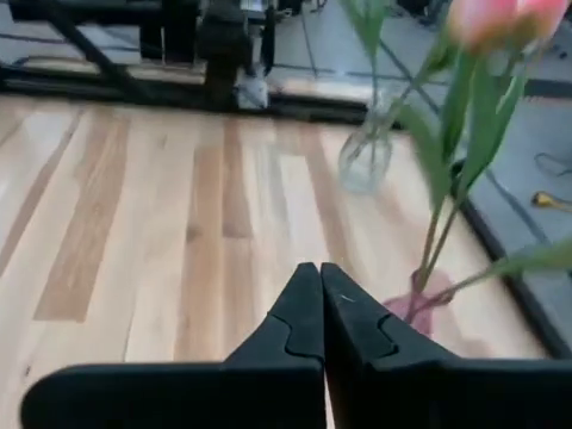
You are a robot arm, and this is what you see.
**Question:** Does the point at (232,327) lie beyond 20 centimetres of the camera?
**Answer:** yes

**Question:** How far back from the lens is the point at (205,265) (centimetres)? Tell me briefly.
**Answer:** Approximately 43.9 centimetres.

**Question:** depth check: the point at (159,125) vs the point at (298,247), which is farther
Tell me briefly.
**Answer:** The point at (159,125) is further.

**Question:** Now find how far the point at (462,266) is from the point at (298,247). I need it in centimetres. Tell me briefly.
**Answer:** Around 22.1 centimetres.

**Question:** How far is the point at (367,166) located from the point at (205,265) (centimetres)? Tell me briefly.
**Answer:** Around 27.3 centimetres.

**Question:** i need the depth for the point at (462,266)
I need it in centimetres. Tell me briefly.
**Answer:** 50.9 centimetres or so.

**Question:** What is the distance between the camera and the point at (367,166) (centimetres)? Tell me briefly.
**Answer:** That's 55.9 centimetres.

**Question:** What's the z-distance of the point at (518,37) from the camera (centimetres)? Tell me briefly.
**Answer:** It's 21.0 centimetres away.

